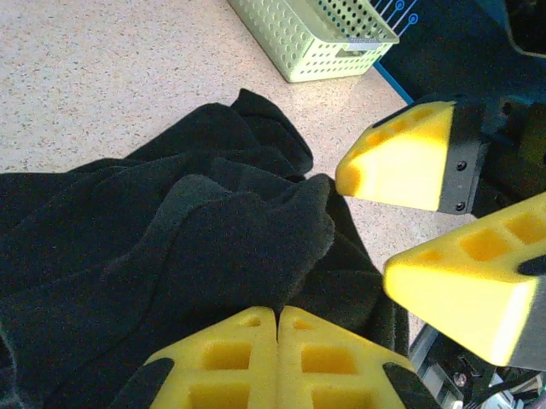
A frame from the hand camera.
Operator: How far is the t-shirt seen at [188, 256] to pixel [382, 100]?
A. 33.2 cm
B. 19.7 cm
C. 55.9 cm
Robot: C
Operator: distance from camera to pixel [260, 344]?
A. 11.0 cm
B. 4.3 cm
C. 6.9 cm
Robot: C
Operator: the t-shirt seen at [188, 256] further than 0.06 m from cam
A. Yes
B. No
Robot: A
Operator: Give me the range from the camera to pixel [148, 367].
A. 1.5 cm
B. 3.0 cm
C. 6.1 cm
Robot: C
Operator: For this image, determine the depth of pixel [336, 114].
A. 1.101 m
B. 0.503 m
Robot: B
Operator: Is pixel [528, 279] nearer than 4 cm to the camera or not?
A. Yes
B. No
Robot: B
